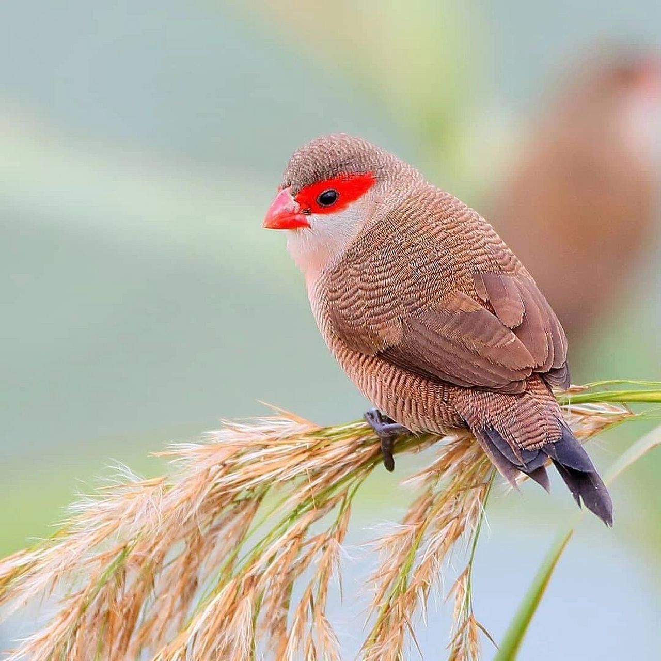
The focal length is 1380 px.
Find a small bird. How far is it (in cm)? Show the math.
Position in the image: (430, 311)
Opposite edges: (295, 152), (610, 524)
Span in the image = √((610 − 295)² + (524 − 152)²) = 487 px
Physical span ≈ 9.6 cm
Depth = focal length × physical span ÷ span in the image = 1380 × 9.6 ÷ 487 = 27.2 cm
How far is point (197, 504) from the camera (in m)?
0.236
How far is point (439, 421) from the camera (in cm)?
25.9
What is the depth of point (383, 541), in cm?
23.1
